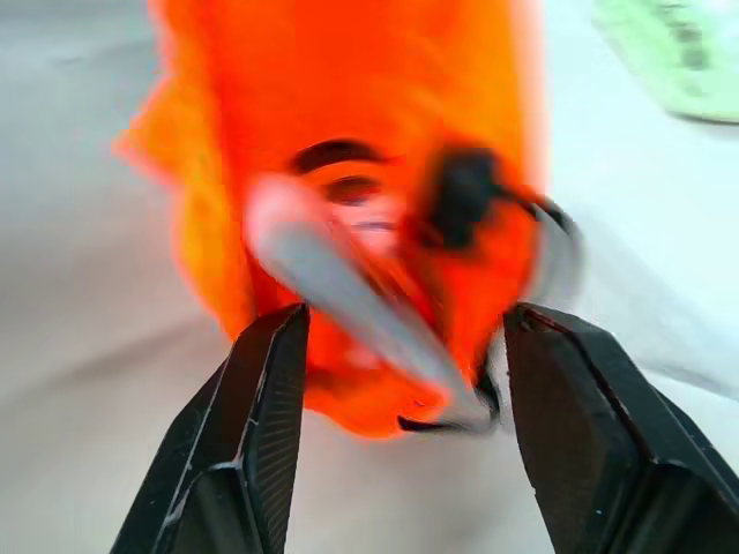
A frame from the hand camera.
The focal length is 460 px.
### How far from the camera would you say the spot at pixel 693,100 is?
31.6 cm

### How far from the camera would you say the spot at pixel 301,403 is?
8.7 cm

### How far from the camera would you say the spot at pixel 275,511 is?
6.9 cm

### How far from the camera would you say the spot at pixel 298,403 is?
8.5 cm

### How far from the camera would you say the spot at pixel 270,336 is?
7.8 cm

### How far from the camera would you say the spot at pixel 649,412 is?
6.2 cm

